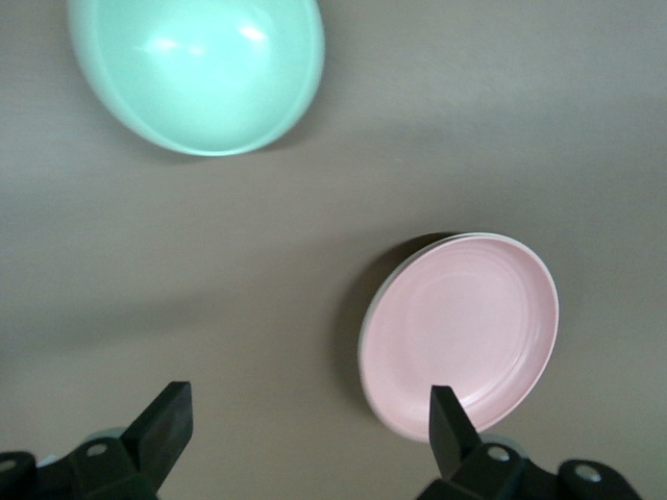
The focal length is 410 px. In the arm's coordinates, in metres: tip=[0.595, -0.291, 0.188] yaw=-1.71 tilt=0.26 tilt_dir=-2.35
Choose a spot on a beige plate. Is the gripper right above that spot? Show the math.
Beige plate: at (363, 339)
Where the gripper would land: (278, 278)
Error right in the image ≈ 0.066 m
Error up in the image ≈ -0.051 m
Image right, in the arm's axes = (cos(yaw), sin(yaw)) = (cos(-1.71), sin(-1.71)) = (-0.139, -0.990)
Image up, in the arm's axes = (-sin(yaw), cos(yaw)) = (0.990, -0.139)
Move = error right × image right + error up × image up = 0.066 × (-0.139, -0.990) + (-0.051) × (0.990, -0.139) = (-0.060, -0.058) m
Target = tip + move = (0.595, -0.291) + (-0.060, -0.058) = (0.535, -0.349) m
Distance to move = √((-0.060)² + (-0.058)²) = 0.083 m
Lined up (within 0.02 m)? 0.083 ≥ 0.02, so no
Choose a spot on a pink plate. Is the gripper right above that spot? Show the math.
Pink plate: at (463, 334)
Where the gripper would land: (278, 278)
Error right in the image ≈ 0.167 m
Error up in the image ≈ -0.066 m
Image right, in the arm's axes = (cos(yaw), sin(yaw)) = (cos(-1.71), sin(-1.71)) = (-0.139, -0.990)
Image up, in the arm's axes = (-sin(yaw), cos(yaw)) = (0.990, -0.139)
Move = error right × image right + error up × image up = 0.167 × (-0.139, -0.990) + (-0.066) × (0.990, -0.139) = (-0.089, -0.156) m
Target = tip + move = (0.595, -0.291) + (-0.089, -0.156) = (0.506, -0.447) m
Distance to move = √((-0.089)² + (-0.156)²) = 0.180 m
Lined up (within 0.02 m)? 0.180 ≥ 0.02, so no
